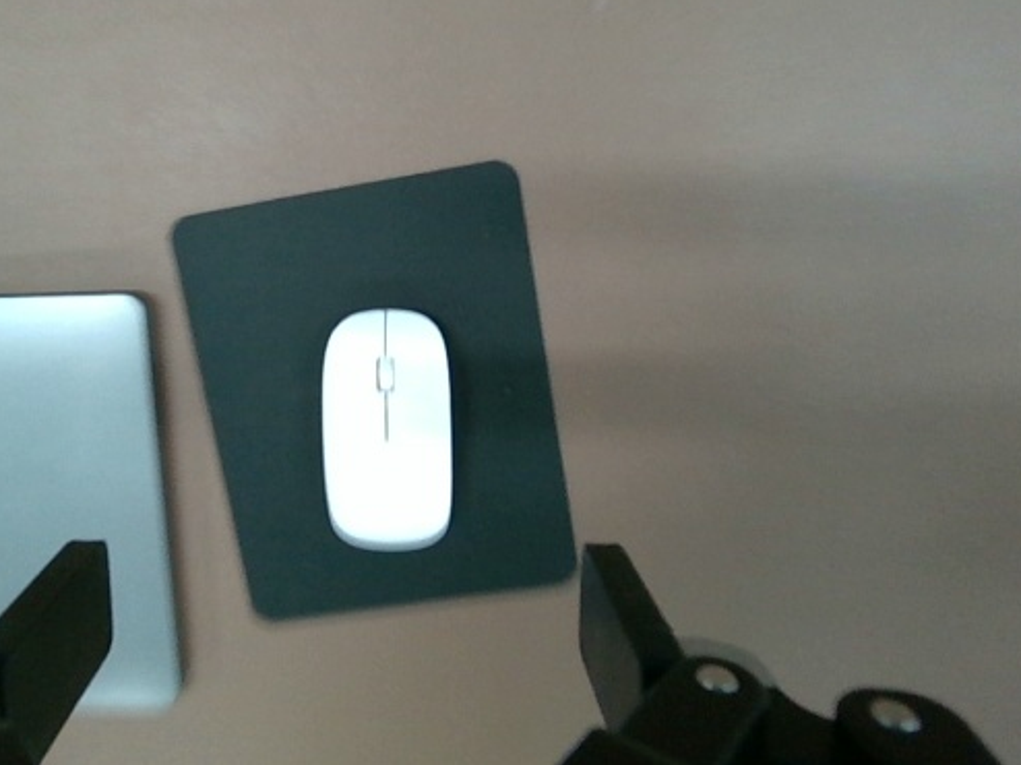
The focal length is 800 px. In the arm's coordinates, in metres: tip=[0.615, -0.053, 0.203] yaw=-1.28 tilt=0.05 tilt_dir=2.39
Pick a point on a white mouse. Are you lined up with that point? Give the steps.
White mouse: at (385, 402)
Going straight down, the gripper lands at: (392, 374)
Error right in the picture ≈ -0.003 m
Error up in the picture ≈ -0.013 m
Picture right, in the arm's axes = (cos(yaw), sin(yaw)) = (cos(-1.28), sin(-1.28)) = (0.287, -0.958)
Picture up, in the arm's axes = (-sin(yaw), cos(yaw)) = (0.958, 0.287)
Move = error right · picture right + error up · picture up = -0.003 · (0.287, -0.958) + (-0.013) · (0.958, 0.287) = (-0.013, -0.001) m
Goal = tip + move = (0.615, -0.053) + (-0.013, -0.001) = (0.602, -0.054) m
Distance to move = √((-0.013)² + (-0.001)²) = 0.013 m
Lined up (within 0.02 m)? 0.013 < 0.02, so yes
